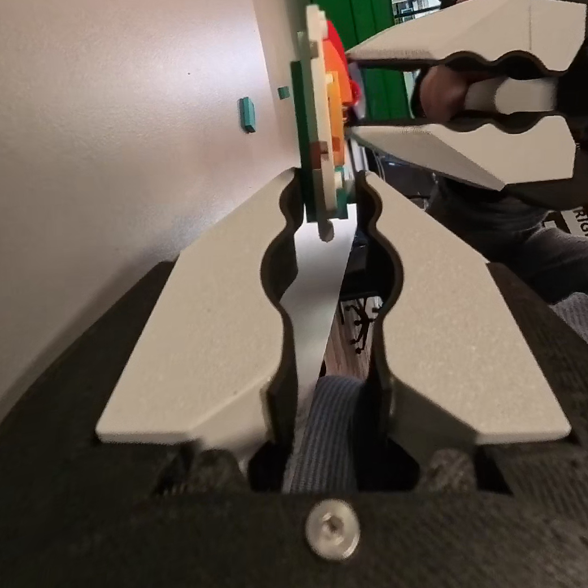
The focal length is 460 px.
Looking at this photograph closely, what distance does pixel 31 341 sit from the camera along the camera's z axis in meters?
0.087

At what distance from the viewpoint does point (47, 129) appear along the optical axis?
0.093m

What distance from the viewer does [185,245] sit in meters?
0.145

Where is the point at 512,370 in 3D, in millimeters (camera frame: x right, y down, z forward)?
(35, 11, 73)

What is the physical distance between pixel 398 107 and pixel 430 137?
18.40 inches

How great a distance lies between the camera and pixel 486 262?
0.092 m

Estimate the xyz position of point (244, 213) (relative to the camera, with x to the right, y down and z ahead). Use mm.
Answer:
(-11, -21, 110)

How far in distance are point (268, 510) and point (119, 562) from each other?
1.6 cm

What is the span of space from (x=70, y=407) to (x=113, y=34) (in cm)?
9.7

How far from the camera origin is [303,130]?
4.61 inches

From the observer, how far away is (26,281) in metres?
0.086

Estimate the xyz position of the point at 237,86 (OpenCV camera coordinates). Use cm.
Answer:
(-2.7, -10.4, 21.1)

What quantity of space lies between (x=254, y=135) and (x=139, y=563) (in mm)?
204

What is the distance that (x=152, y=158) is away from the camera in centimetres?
13.0

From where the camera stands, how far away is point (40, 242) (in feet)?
0.296

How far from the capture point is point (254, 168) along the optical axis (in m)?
0.220
